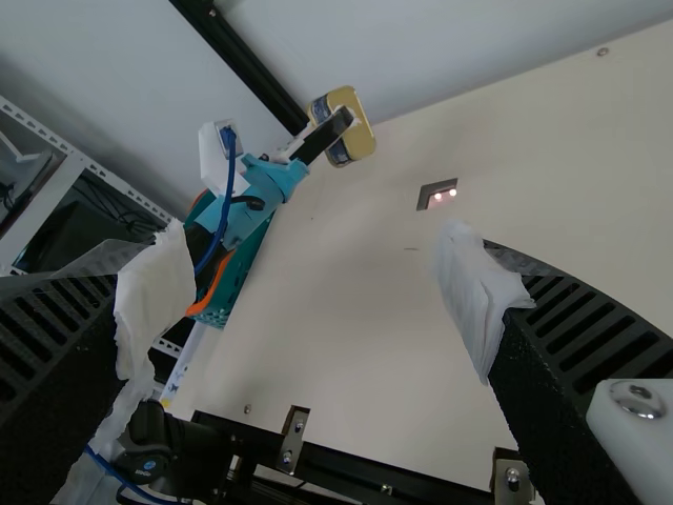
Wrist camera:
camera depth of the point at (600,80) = 0.549 m
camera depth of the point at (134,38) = 0.885 m
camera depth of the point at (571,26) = 0.611 m
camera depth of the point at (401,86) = 0.786 m
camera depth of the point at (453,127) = 0.681 m
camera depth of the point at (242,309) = 0.774 m
